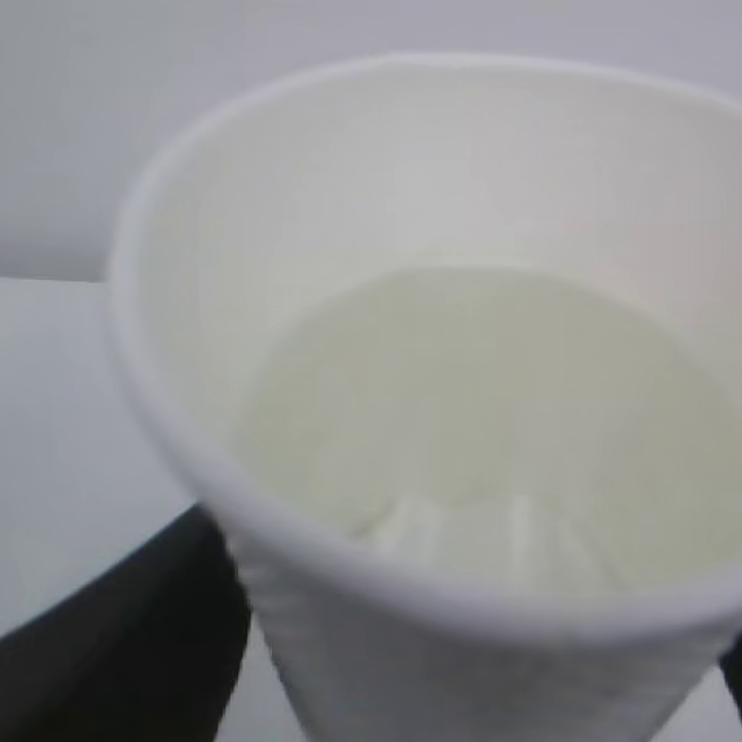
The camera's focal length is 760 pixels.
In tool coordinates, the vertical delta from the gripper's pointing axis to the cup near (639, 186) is 2.1 inches up.
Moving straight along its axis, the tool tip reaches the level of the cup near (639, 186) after 0.7 inches.
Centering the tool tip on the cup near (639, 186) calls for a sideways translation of 1.0 inches right.
